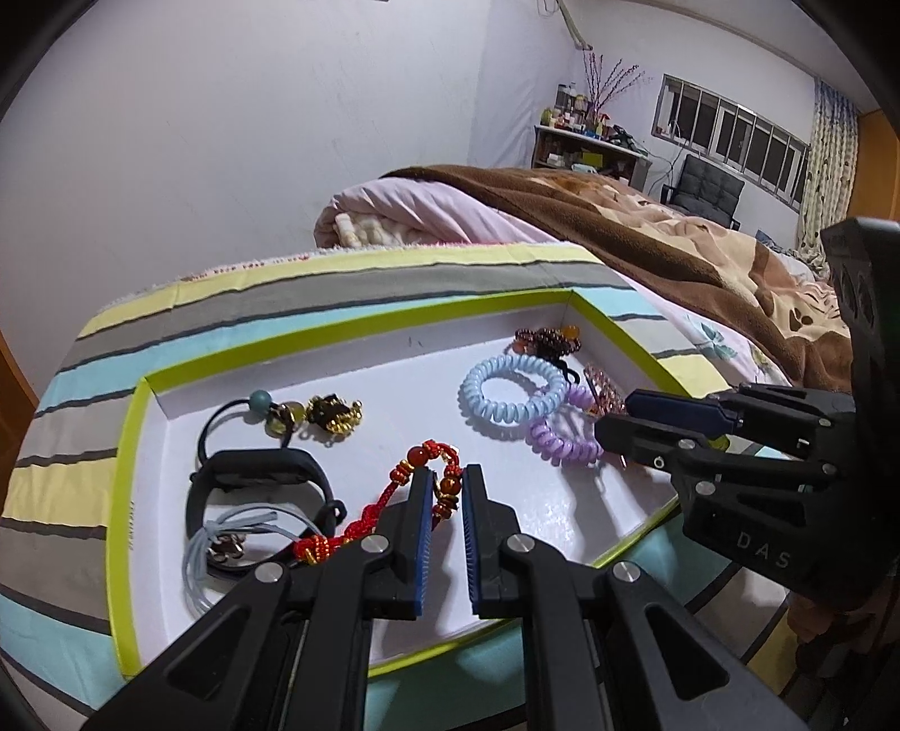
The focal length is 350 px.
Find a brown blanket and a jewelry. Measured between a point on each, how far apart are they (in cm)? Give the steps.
Brown blanket: at (710, 270), depth ~ 50.7 cm
Jewelry: at (541, 404), depth ~ 17.0 cm
Gap in the image plane ~ 53.4 cm
Depth gap = 50.7 - 17.0 = 33.7 cm
Distance = sqrt(gap in the image plane**2 + depth gap**2) = sqrt(53.4**2 + 33.7**2) = 63.1 cm
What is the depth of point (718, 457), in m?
0.090
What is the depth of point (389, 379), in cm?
18.9
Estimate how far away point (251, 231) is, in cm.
95.2
